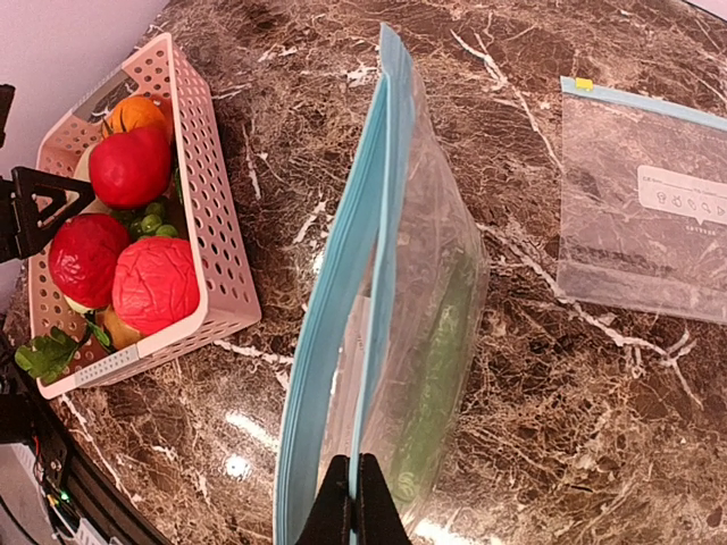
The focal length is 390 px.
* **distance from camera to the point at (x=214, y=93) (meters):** 0.363
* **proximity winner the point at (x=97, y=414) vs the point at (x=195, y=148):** point at (x=195, y=148)
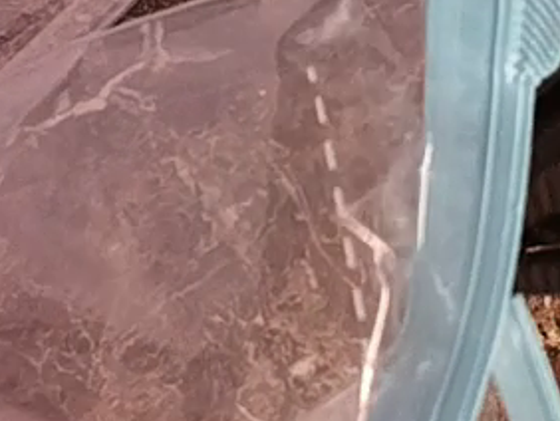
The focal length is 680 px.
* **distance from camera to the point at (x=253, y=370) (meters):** 0.300
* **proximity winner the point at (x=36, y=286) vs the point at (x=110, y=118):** point at (x=36, y=286)
